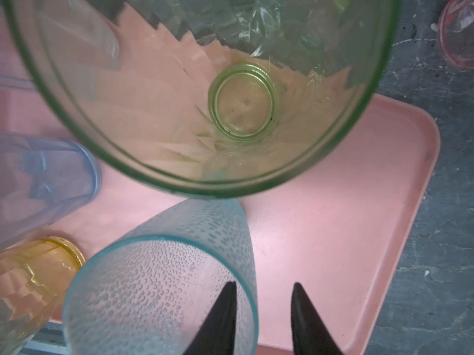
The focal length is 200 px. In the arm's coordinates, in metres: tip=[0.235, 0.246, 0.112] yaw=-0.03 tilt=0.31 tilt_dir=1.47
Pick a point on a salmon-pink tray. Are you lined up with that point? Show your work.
Salmon-pink tray: pixel (330, 223)
Where the gripper would land: (261, 291)
Gap right in the image ≈ 0.071 m
Gap up in the image ≈ -0.010 m, after correcting for the viewing angle (in raw pixels, the point is above the landing spot)
Image right, in the arm's axes = (cos(yaw), sin(yaw)) = (cos(-0.03), sin(-0.03)) = (1.000, -0.030)
Image up, in the arm's axes = (-sin(yaw), cos(yaw)) = (0.030, 1.000)
Move = gap right × image right + gap up × image up = 0.071 × (1.000, -0.030) + (-0.010) × (0.030, 1.000) = (0.071, -0.012) m
Goal = tip + move = (0.235, 0.246) + (0.071, -0.012) = (0.306, 0.234) m
Length of the move = √(0.071² + (-0.012)²) = 0.072 m
Lined up (within 0.02 m)? 0.072 ≥ 0.02, so no
